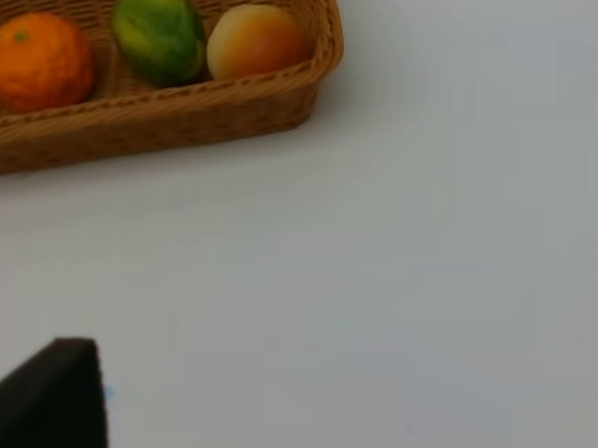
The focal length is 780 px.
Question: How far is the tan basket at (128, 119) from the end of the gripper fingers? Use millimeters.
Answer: 405 mm

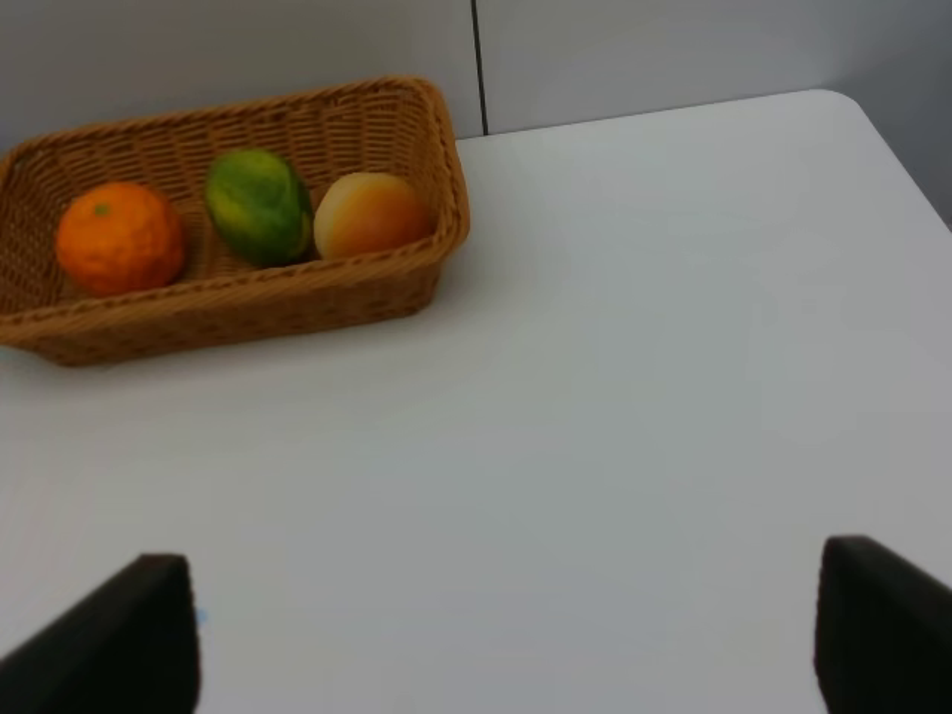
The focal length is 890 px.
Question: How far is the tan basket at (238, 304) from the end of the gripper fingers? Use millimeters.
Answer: 404 mm

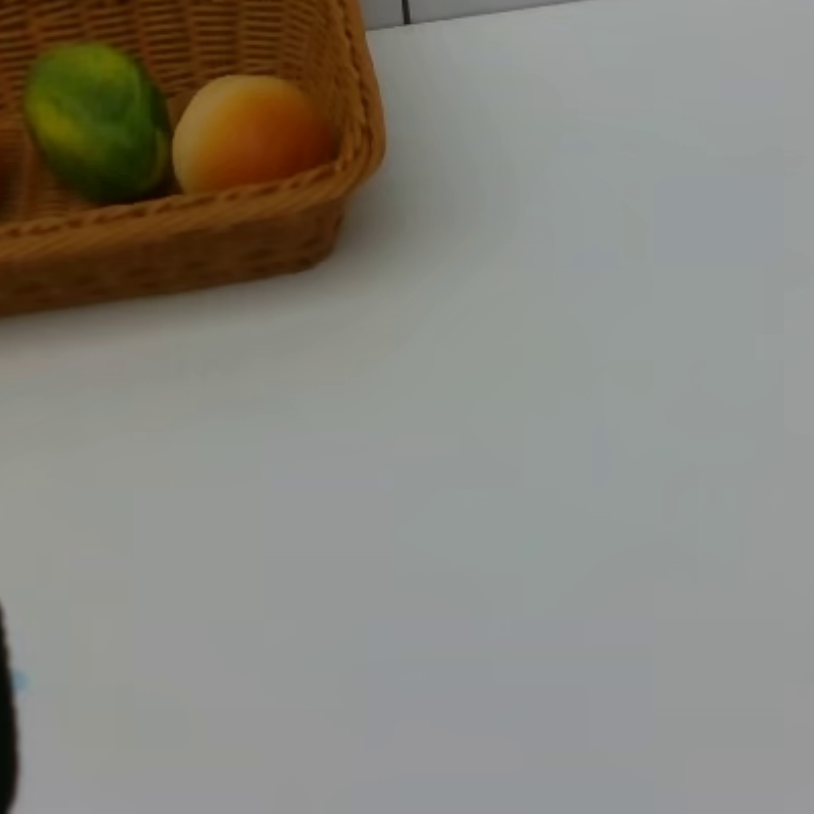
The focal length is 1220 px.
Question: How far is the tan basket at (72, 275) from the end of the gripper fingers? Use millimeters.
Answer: 436 mm

